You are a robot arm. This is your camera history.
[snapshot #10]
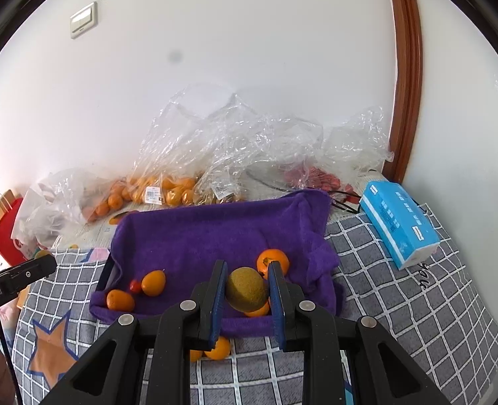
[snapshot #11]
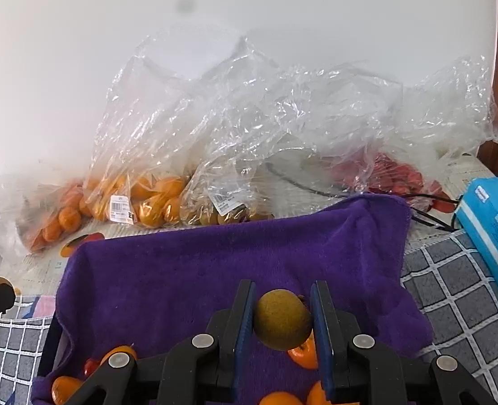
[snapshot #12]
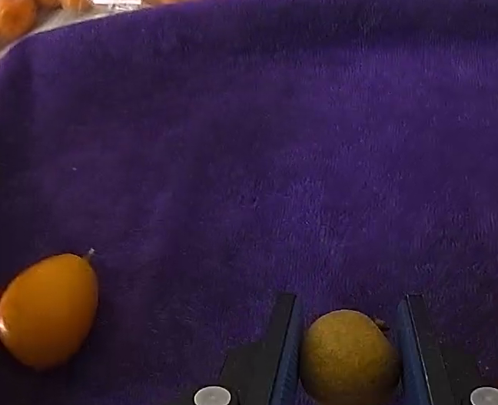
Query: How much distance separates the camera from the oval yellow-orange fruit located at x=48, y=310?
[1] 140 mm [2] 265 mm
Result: 1
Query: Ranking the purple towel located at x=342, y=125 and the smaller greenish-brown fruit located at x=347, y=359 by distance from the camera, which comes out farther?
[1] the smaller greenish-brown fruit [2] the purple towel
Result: 2
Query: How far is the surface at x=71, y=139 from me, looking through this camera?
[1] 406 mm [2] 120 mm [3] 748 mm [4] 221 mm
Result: 4
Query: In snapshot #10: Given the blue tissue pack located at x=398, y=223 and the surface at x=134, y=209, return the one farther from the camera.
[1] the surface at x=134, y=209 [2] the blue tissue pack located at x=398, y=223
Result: 1
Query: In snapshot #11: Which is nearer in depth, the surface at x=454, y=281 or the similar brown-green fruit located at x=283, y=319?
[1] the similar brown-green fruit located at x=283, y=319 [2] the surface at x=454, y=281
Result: 1
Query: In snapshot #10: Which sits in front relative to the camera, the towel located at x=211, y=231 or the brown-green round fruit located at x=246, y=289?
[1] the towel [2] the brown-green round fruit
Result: 2
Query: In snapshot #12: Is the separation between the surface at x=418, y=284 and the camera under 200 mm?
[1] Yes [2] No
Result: 1
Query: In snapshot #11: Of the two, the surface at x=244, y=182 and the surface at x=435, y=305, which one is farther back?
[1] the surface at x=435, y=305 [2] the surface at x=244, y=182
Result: 2
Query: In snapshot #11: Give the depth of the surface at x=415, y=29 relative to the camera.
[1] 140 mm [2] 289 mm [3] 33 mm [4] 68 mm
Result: 2
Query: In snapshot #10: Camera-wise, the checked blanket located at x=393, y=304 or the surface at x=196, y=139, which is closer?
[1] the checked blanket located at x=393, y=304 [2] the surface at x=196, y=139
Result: 1
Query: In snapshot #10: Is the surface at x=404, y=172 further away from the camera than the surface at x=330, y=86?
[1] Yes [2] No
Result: 1
